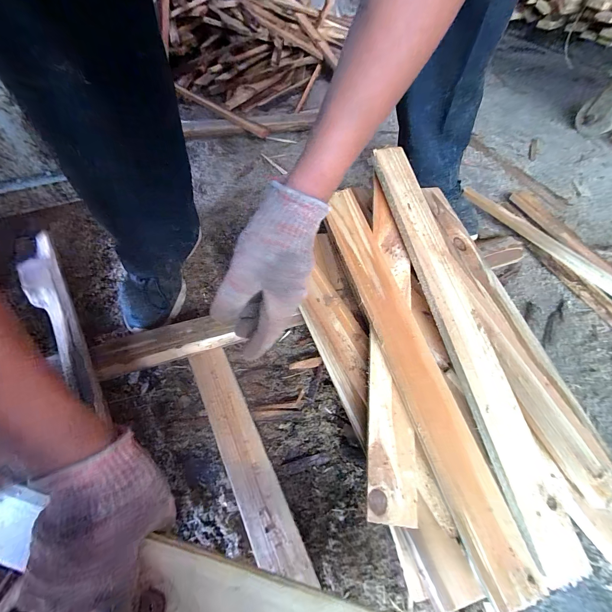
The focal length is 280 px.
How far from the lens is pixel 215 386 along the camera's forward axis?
40.5cm

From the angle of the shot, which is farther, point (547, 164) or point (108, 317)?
point (547, 164)

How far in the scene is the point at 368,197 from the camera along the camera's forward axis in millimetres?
535

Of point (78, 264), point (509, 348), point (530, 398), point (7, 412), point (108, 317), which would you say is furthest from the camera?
point (78, 264)

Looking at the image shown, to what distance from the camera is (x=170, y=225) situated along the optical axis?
1.384 ft

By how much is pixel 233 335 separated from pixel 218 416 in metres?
0.118

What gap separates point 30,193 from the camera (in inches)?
15.97

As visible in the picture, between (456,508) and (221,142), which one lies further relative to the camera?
(221,142)

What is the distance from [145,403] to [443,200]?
0.622 m

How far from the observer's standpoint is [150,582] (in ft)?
0.786

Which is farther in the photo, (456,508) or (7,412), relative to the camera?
(456,508)

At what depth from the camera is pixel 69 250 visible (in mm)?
583

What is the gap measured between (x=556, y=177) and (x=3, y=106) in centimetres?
113.4

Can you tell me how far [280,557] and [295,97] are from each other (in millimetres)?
1202

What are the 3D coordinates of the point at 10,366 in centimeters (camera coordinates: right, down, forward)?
(-19.4, 4.0, 18.2)

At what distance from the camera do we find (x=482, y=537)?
0.871ft

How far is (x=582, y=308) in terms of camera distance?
1.700 ft

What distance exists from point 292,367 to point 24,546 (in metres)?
0.321

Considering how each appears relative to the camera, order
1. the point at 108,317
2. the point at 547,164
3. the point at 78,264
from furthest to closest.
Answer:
the point at 547,164 > the point at 78,264 > the point at 108,317

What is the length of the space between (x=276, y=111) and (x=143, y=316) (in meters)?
0.842

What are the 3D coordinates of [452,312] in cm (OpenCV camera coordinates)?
(18.5, 0.9, 34.8)

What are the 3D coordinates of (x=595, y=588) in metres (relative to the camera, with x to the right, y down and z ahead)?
(0.325, 0.318, 0.310)

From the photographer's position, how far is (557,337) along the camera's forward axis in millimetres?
487
